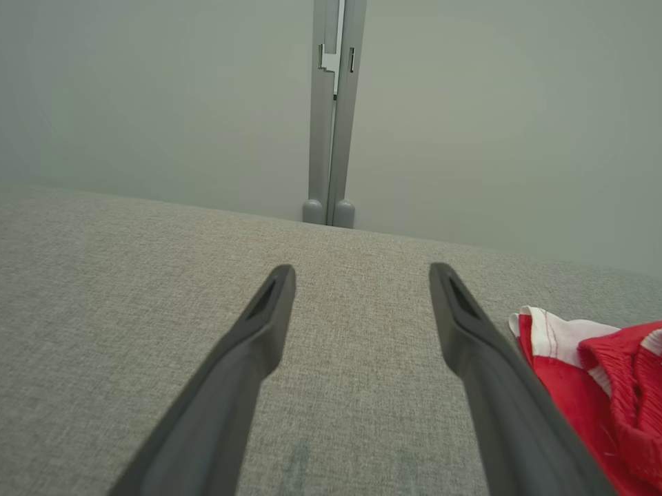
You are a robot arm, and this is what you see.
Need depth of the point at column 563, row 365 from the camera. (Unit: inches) 7.5 in
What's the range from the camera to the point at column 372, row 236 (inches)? 12.3 in
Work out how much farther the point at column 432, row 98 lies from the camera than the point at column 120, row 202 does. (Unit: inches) 6.3 in
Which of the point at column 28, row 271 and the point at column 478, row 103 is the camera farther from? the point at column 478, row 103
